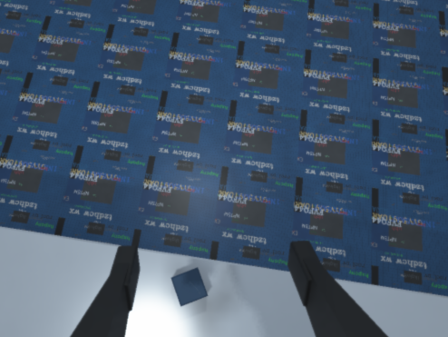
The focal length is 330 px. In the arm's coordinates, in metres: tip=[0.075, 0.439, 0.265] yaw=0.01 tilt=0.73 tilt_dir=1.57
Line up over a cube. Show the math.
Cube: pixel (189, 286)
Spot straight below the gripper: (203, 261)
Error right in the image ≈ -0.016 m
Error up in the image ≈ -0.025 m
Image right, in the arm's axes = (cos(yaw), sin(yaw)) = (cos(0.01), sin(0.01)) = (1.000, 0.010)
Image up, in the arm's axes = (-sin(yaw), cos(yaw)) = (-0.010, 1.000)
Move = error right × image right + error up × image up = -0.016 × (1.000, 0.010) + (-0.025) × (-0.010, 1.000) = (-0.016, -0.025) m
Goal = tip + move = (0.075, 0.439) + (-0.016, -0.025) = (0.059, 0.414) m
Distance to move = √((-0.016)² + (-0.025)²) = 0.030 m
Lined up already (within 0.02 m)? 0.030 ≥ 0.02, so no
